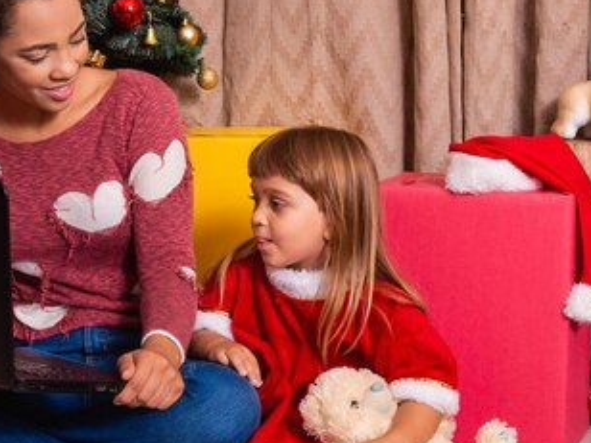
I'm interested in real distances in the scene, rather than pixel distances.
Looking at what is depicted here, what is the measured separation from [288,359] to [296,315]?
0.06 m

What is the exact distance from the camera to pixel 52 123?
5.40 feet

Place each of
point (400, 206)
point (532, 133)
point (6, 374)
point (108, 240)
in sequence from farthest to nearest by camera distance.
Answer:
1. point (532, 133)
2. point (400, 206)
3. point (108, 240)
4. point (6, 374)

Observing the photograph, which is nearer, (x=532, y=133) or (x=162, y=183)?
(x=162, y=183)

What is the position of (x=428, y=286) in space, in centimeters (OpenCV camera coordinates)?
(20, 10, 192)

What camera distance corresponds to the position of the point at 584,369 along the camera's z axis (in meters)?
2.03

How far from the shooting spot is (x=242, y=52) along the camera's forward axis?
99.4 inches

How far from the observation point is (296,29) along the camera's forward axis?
2.46 metres

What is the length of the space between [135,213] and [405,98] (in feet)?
3.15

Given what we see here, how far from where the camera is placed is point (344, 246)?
1.66 metres

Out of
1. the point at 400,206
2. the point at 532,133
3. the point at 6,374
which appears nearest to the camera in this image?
the point at 6,374

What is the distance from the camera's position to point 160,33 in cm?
231

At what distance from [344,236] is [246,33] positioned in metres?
0.95

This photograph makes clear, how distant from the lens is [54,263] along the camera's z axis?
5.43 feet

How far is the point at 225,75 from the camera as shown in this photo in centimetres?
256

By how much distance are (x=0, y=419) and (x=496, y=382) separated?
74 cm

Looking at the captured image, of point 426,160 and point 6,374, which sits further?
point 426,160

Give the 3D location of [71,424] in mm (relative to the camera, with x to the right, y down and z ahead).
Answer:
(-289, 263, 1624)

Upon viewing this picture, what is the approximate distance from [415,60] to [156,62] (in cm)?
49

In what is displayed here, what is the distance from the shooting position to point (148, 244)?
62.7 inches

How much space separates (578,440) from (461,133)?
617mm

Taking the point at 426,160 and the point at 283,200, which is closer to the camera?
the point at 283,200

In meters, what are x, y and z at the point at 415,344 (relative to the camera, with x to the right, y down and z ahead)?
(0.15, 0.16, 1.64)
